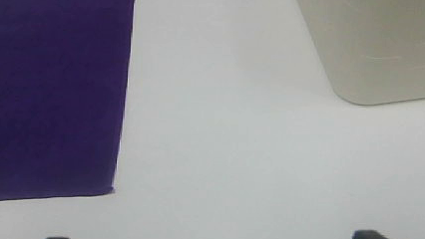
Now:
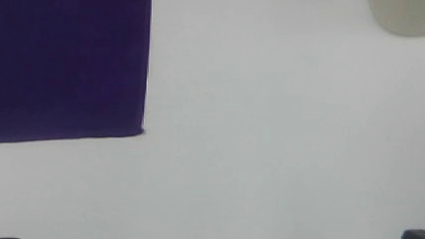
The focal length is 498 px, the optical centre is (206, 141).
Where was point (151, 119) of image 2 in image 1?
[121, 178]
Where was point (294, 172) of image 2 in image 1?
[263, 225]
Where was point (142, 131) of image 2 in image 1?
[111, 190]
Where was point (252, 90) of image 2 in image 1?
[221, 151]
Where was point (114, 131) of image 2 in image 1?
[83, 190]
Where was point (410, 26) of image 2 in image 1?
[364, 95]
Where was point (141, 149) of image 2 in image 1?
[110, 207]
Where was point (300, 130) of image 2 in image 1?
[267, 187]
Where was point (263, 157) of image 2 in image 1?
[232, 212]
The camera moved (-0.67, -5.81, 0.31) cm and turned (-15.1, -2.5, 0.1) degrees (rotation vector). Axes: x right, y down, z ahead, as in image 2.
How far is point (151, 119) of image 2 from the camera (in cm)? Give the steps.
Same point in image 1: (121, 178)
Lens distortion: small
With the camera's turn undone = (121, 178) rotated by (15.1, 2.5, -0.1) degrees = (142, 46)
Parallax in y = 46 - 119 = -73 px
Pixels from centre = 46 - 141 = -95 px
Depth = (focal length * move down - pixels from centre * move ahead) / parallax = (498 * (-5.81) - (-95) * 0.31) / (-73) = (-2893.38 - (-29.45)) / (-73) = -2863.93 / (-73) = 39.2 cm
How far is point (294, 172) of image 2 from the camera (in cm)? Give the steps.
Same point in image 1: (263, 225)
Lens distortion: small
With the camera's turn undone = (263, 225) rotated by (15.1, 2.5, -0.1) degrees = (285, 93)
Parallax in y = 93 - 172 = -79 px
Pixels from centre = 93 - 141 = -48 px
Depth = (focal length * move down - pixels from centre * move ahead) / parallax = (498 * (-5.81) - (-48) * 0.31) / (-79) = (-2893.38 - (-14.88)) / (-79) = -2878.5 / (-79) = 36.4 cm
